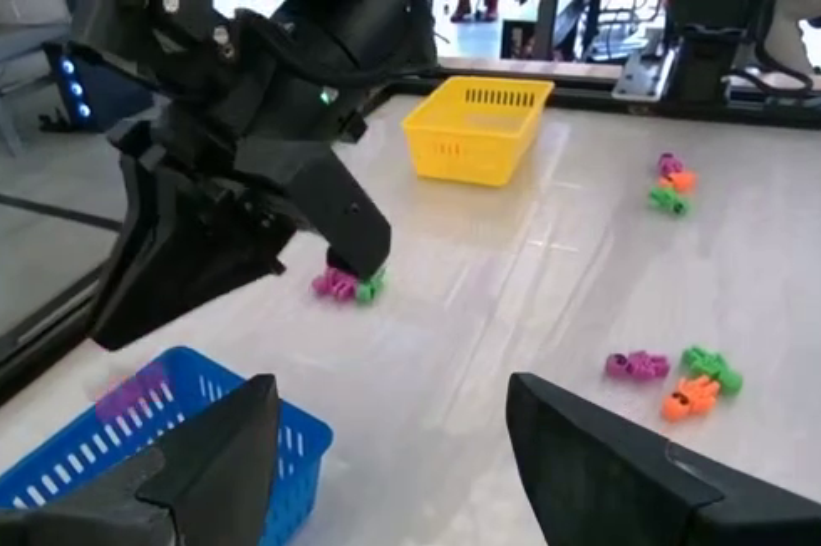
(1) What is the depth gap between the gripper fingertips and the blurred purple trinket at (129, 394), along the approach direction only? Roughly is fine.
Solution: 6 in.
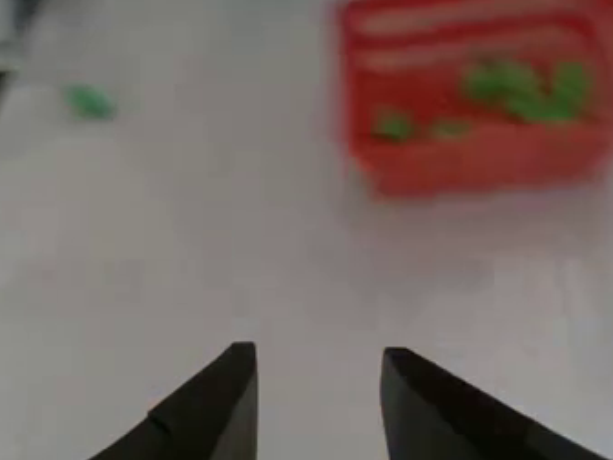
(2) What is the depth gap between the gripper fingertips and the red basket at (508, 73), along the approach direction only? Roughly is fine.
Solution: 11 in.
